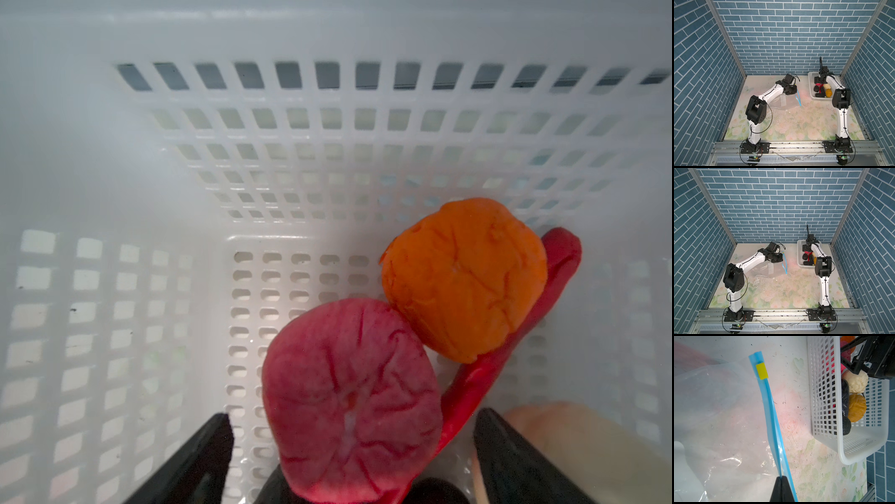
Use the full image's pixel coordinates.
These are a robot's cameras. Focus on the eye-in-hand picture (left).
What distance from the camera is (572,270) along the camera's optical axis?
0.128 metres

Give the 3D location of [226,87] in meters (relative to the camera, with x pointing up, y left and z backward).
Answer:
(0.041, 0.029, -0.080)

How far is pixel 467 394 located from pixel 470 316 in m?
0.048

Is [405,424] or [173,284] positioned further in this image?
[173,284]

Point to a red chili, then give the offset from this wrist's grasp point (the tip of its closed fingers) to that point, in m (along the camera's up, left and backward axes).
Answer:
(559, 270), offset (0.046, -0.100, -0.034)

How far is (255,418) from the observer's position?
0.503 feet

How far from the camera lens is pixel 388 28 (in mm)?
64

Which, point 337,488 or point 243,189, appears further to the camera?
point 243,189

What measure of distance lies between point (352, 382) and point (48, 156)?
10.7cm

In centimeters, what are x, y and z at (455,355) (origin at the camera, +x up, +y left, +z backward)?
(-3.5, -4.3, -9.8)

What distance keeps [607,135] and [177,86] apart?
132 mm

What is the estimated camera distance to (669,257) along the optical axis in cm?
11.0

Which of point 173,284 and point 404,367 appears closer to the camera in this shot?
point 404,367

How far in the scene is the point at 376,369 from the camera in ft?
0.285

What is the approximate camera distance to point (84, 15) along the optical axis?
0.064 m

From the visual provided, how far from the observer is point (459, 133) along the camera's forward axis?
92 millimetres

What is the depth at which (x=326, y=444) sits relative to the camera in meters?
0.084

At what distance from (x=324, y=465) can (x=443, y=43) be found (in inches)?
4.34
